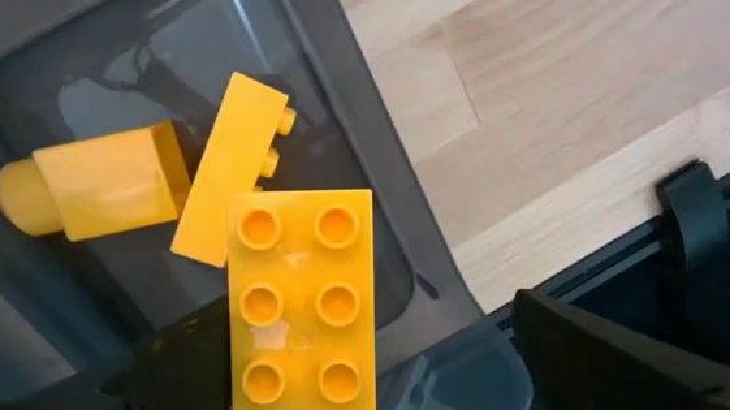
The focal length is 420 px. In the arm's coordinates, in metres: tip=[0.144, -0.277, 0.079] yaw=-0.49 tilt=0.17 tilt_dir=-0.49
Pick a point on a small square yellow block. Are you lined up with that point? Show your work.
Small square yellow block: at (116, 177)
Going straight down, the gripper lands at: (323, 206)
Offset right in the image ≈ -0.079 m
Offset up in the image ≈ 0.025 m
Image right, in the arm's axes = (cos(yaw), sin(yaw)) = (cos(-0.49), sin(-0.49)) = (0.882, -0.471)
Image up, in the arm's axes = (-sin(yaw), cos(yaw)) = (0.471, 0.882)
Move = offset right · image right + offset up · image up = -0.079 · (0.882, -0.471) + 0.025 · (0.471, 0.882) = (-0.058, 0.059) m
New position = tip + move = (0.144, -0.277) + (-0.058, 0.059) = (0.086, -0.218) m
Distance to move = √((-0.058)² + 0.059²) = 0.083 m
Lined up (within 0.02 m)? 0.083 ≥ 0.02, so no
